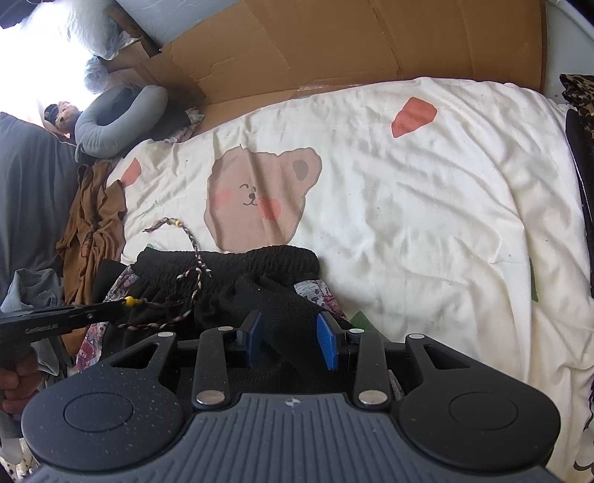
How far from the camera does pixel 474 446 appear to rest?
36mm

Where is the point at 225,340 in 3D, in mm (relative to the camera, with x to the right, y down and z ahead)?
(-23, 30, 93)

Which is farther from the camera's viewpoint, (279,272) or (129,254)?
(129,254)

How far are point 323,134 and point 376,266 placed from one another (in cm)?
20.5

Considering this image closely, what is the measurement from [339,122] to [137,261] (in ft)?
1.151

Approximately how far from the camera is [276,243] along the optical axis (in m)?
0.305

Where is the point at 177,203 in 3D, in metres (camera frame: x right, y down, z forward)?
(-0.197, -0.086, 0.442)

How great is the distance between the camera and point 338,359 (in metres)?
0.093

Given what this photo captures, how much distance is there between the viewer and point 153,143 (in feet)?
1.752

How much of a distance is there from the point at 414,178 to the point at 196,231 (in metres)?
0.292

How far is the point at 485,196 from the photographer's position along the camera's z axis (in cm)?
21.0

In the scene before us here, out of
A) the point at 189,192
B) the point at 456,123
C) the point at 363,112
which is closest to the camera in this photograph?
the point at 456,123

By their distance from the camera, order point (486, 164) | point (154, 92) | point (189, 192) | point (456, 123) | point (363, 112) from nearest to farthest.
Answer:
point (486, 164)
point (456, 123)
point (363, 112)
point (189, 192)
point (154, 92)

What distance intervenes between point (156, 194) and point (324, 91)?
36.6 centimetres

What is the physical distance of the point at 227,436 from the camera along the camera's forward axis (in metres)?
0.045

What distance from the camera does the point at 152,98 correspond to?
0.535 metres

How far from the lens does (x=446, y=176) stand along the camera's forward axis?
0.243 m

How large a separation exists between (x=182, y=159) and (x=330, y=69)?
324mm

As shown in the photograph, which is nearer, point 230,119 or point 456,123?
point 456,123

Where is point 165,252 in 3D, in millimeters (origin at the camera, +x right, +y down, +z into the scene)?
(-177, -2, 360)

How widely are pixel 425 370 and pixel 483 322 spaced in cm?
15.5

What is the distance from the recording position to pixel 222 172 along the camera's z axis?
0.411m
